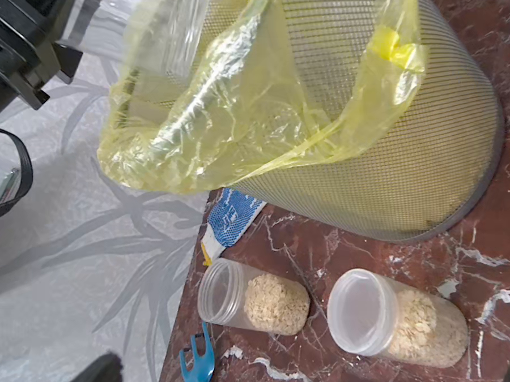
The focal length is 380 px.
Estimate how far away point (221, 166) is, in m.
0.229
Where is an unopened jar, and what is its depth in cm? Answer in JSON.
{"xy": [387, 320], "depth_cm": 26.1}
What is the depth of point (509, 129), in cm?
36.9
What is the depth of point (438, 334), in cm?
29.9
